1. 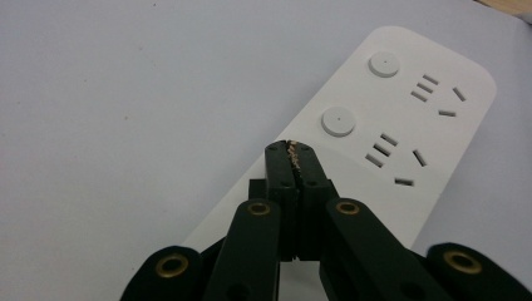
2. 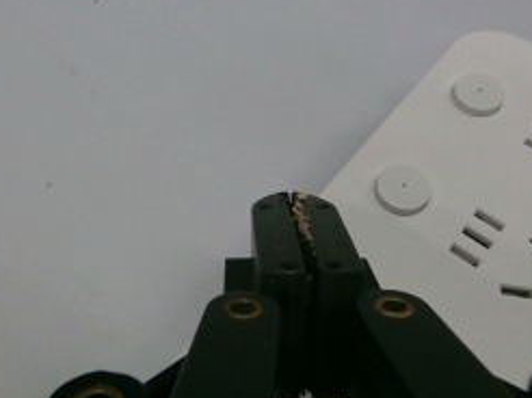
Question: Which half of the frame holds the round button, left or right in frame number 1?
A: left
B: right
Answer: B

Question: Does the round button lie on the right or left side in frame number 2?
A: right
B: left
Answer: A

